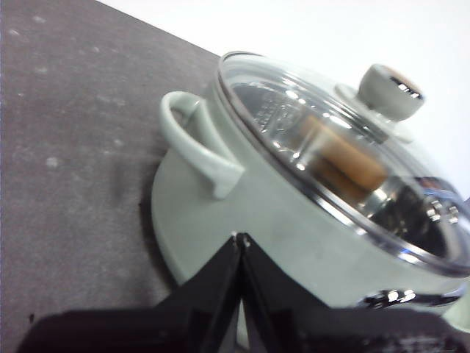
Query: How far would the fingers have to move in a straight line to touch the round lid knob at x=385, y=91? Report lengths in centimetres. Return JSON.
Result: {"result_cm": 16.3}
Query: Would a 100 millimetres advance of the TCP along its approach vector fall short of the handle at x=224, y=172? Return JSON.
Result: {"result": false}
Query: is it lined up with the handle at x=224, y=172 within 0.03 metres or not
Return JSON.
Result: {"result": true}
